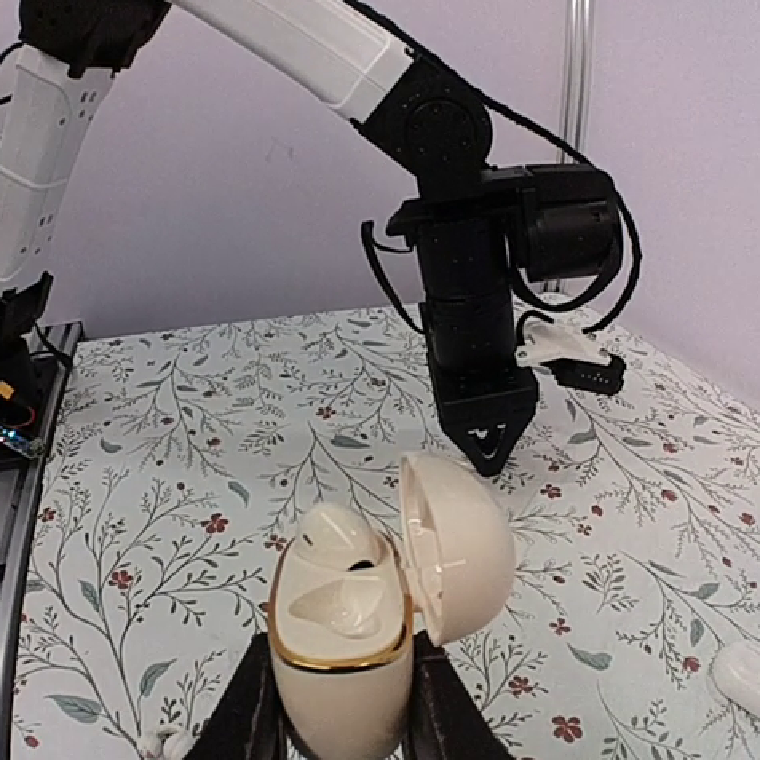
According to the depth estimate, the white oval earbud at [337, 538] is 4 inches from the camera.
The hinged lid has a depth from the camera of 3 inches.
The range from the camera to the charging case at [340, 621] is 3 inches.
